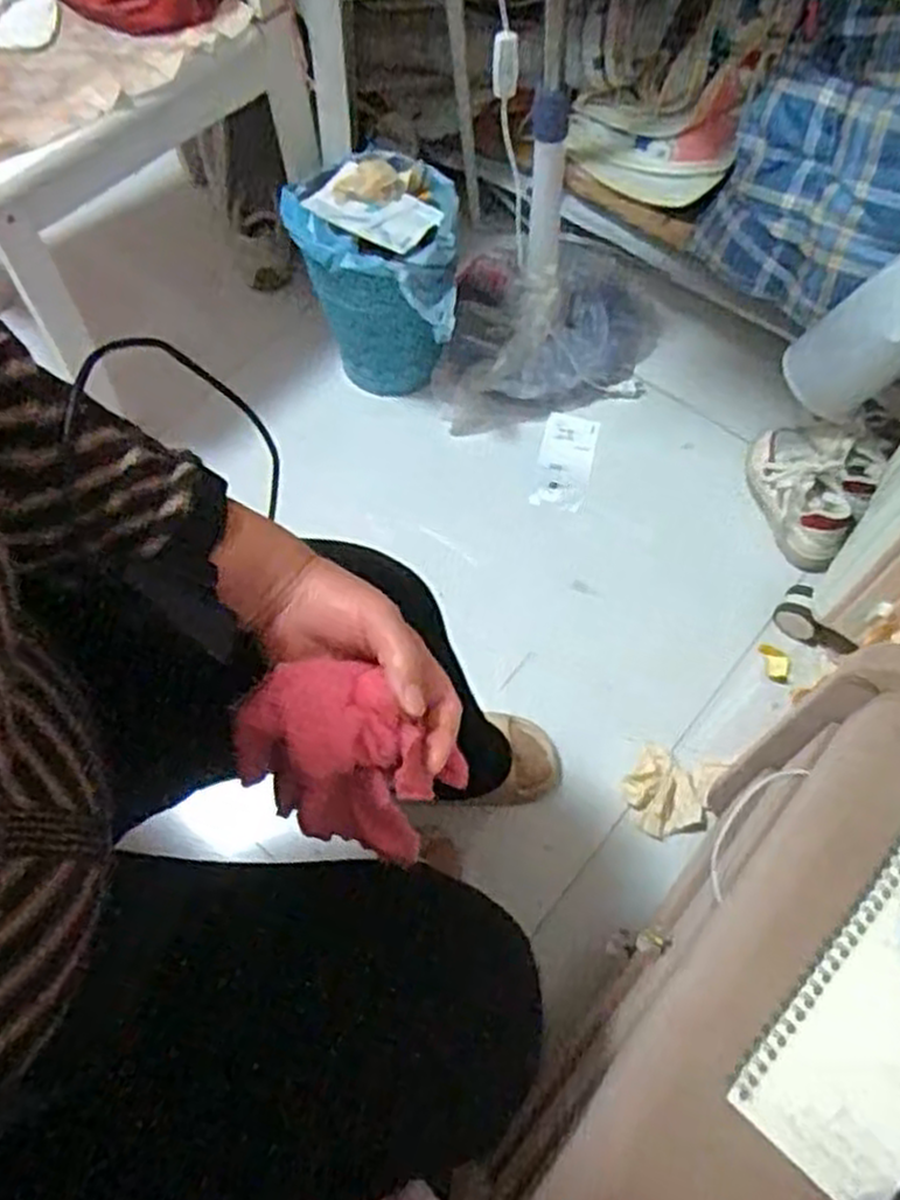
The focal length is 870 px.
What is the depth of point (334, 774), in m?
0.42
